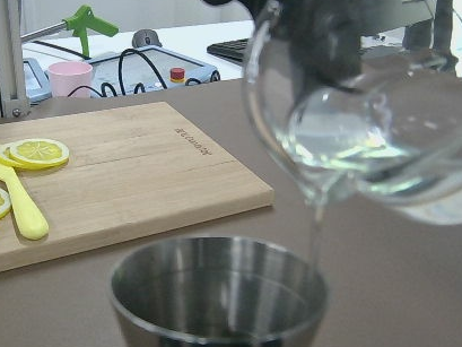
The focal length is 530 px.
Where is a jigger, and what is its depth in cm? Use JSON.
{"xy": [220, 313], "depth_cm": 13.5}
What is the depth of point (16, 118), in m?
0.629
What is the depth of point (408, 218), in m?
0.482
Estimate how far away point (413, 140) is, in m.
0.094
